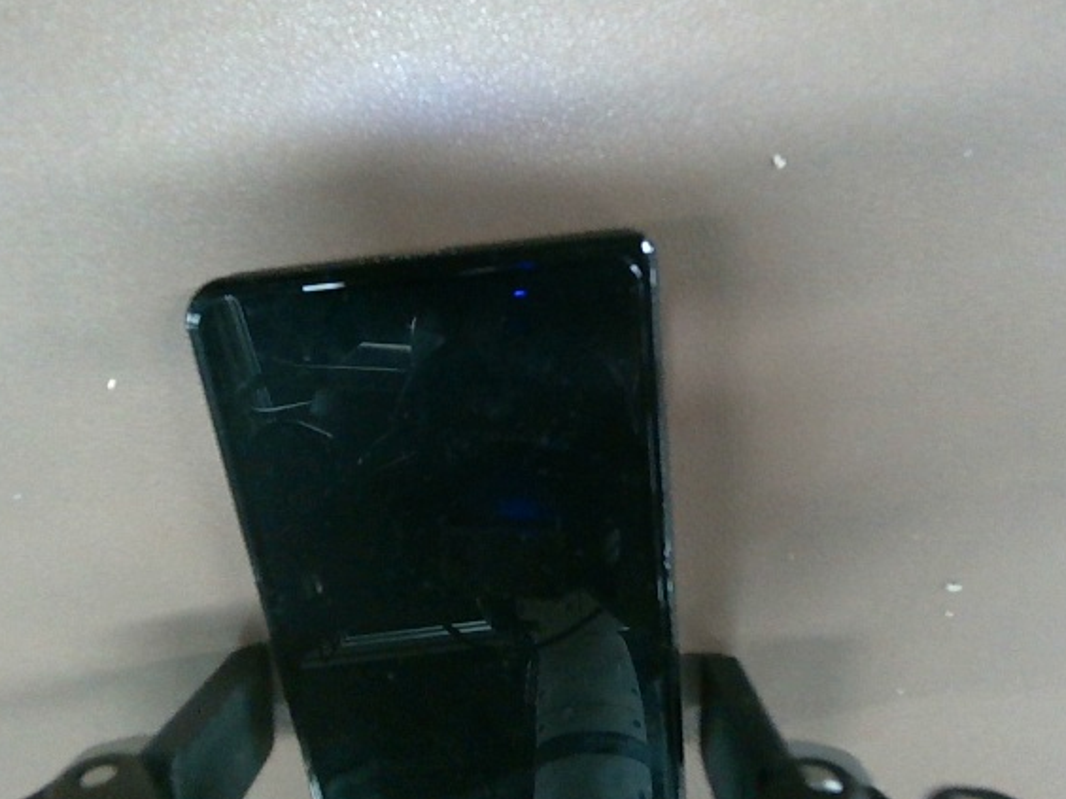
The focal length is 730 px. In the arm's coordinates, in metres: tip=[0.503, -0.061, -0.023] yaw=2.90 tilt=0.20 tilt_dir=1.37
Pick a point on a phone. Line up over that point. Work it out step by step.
Phone: at (439, 418)
Where the gripper would land: (495, 673)
Offset right in the image: about -0.005 m
Offset up in the image: about 0.073 m
Image right, in the arm's axes = (cos(yaw), sin(yaw)) = (cos(2.90), sin(2.90)) = (-0.971, 0.239)
Image up, in the arm's axes = (-sin(yaw), cos(yaw)) = (-0.239, -0.971)
Move = offset right * image right + offset up * image up = -0.005 * (-0.971, 0.239) + 0.073 * (-0.239, -0.971) = (-0.013, -0.072) m
Goal = tip + move = (0.503, -0.061) + (-0.013, -0.072) = (0.490, -0.133) m
Length of the move = sqrt((-0.013)^2 + (-0.072)^2) = 0.073 m
Lined up before the move (within 0.02 m)? 0.073 >= 0.02, so no
